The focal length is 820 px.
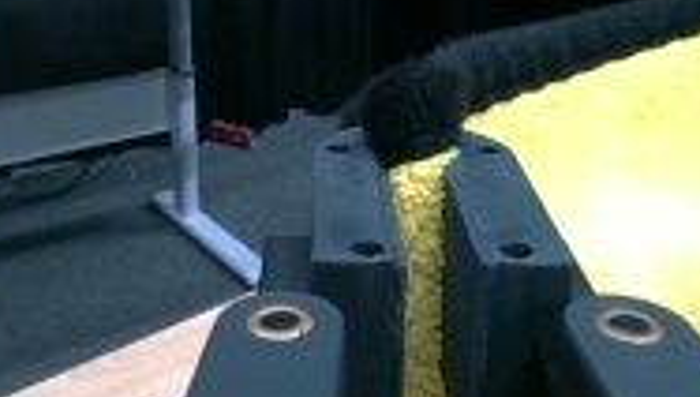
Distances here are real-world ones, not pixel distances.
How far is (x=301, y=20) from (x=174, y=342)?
6.530 feet

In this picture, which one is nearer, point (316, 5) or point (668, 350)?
point (668, 350)

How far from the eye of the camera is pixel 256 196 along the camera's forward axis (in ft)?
6.931

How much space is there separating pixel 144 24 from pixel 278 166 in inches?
20.89

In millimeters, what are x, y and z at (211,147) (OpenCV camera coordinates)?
(-404, -149, 2360)

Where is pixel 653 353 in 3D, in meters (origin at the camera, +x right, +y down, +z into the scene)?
(0.025, 0.013, 0.069)

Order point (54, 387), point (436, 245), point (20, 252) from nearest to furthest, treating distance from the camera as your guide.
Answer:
point (436, 245) < point (54, 387) < point (20, 252)

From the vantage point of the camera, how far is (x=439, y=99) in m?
0.116

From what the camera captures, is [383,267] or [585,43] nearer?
[383,267]

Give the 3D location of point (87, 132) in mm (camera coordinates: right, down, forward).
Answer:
(-573, -144, 1758)

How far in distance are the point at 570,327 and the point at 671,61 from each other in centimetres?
10.9

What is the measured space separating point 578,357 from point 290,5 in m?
2.411

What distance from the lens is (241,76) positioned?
7.810 ft

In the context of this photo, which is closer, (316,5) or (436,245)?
(436,245)

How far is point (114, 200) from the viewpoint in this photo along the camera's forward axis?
2.018m

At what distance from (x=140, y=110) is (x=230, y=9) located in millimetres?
583

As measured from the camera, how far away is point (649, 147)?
0.527 feet

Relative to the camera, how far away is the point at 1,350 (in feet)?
4.896

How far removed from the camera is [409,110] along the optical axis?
11.2 cm

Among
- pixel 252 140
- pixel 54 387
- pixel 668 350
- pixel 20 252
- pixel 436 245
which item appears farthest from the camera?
pixel 252 140

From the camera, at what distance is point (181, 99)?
1.814 metres

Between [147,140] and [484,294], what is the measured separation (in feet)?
7.483

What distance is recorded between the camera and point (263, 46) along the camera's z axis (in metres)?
2.387
